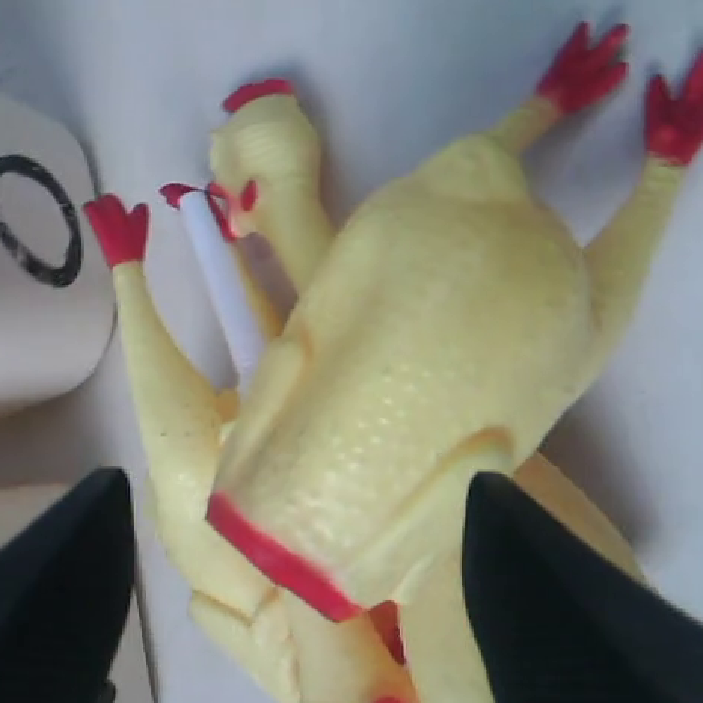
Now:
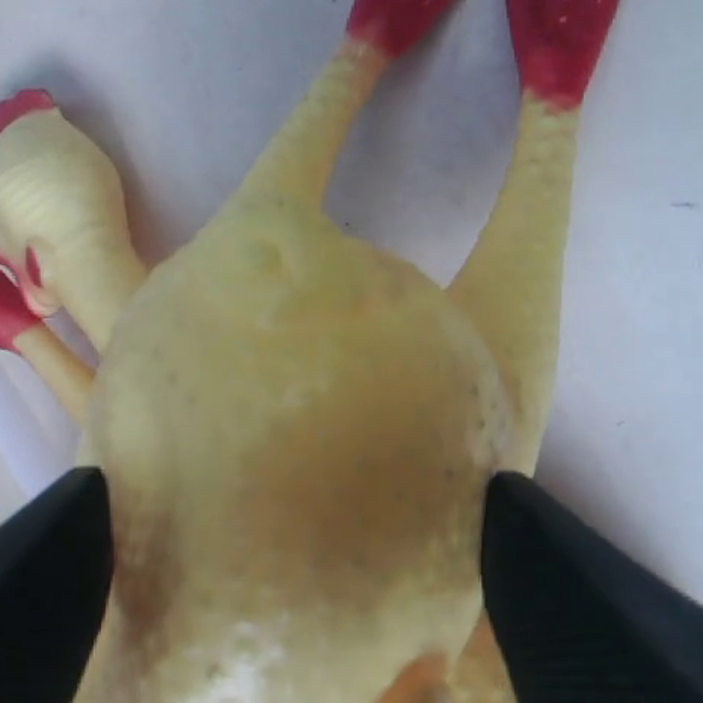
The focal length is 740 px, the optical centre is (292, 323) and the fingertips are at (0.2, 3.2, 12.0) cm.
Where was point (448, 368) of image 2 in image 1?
[563, 250]
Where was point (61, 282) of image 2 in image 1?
[269, 208]
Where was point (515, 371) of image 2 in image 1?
[602, 300]
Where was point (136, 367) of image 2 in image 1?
[377, 217]
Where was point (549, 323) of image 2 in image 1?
[633, 284]
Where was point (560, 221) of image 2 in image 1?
[656, 229]
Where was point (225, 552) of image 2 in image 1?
[409, 306]
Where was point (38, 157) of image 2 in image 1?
[276, 122]
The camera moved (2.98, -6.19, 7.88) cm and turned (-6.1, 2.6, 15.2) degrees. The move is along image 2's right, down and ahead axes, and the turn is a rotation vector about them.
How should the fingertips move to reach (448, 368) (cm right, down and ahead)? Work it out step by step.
Match in image 1: (563, 250)
Lens distortion: small
Corrected for the turn = (563, 250) rotated by (6.1, -2.6, -15.2) degrees = (492, 107)
Disparity in y = 107 − 368 = -261 px
Pixels from centre = 107 − 323 = -216 px
Depth = (focal length × move down − pixels from centre × move ahead) / disparity = (740 × (-6.19) − (-216) × 7.88) / (-261) = (-4580.6 − (-1702.08)) / (-261) = -2878.52 / (-261) = 11.0 cm
Right of the camera = (x − centre x) × depth / focal length = (448 − 292) × 11.0 / 740 = 2.3 cm
Down from the camera = (y − centre y) × depth / focal length = (368 − 323) × 11.0 / 740 = 0.7 cm
From the fingertips = (right, down, depth) − fingertips = (2.3, 0.7, 11.0) − (0.2, 3.2, 12.0) = (2.1, -2.5, -1.0) cm
Between the fingers? no
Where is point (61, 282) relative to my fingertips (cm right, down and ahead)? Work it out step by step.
Match in image 1: (269, 208)
Lens distortion: small
Corrected for the turn = (269, 208) rotated by (6.1, -2.6, -15.2) degrees = (194, 141)
Disparity in y = 141 − 282 = -141 px
Pixels from centre = 141 − 323 = -182 px
Depth = (focal length × move down − pixels from centre × move ahead) / disparity = (740 × (-6.19) − (-182) × 7.88) / (-141) = (-4580.6 − (-1434.16)) / (-141) = -3146.44 / (-141) = 22.3 cm
Right of the camera = (x − centre x) × depth / focal length = (61 − 292) × 22.3 / 740 = -7.0 cm
Down from the camera = (y − centre y) × depth / focal length = (282 − 323) × 22.3 / 740 = -1.2 cm
From the fingertips = (right, down, depth) − fingertips = (-7.0, -1.2, 22.3) − (0.2, 3.2, 12.0) = (-7.2, -4.4, 10.3) cm
Between the fingers? no
